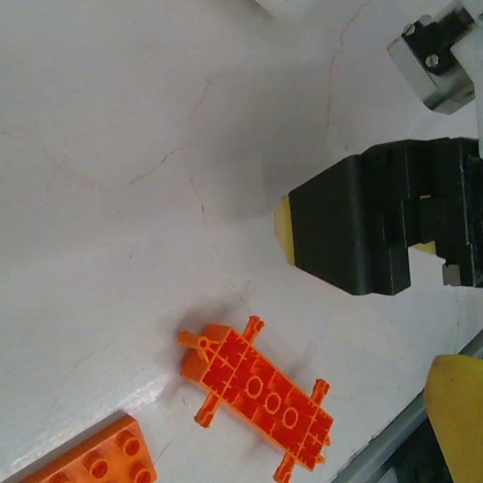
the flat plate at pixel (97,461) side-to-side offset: Left by 46 mm.
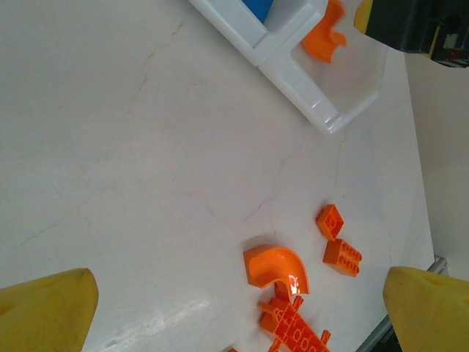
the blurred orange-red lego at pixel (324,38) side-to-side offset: Right by 104 mm.
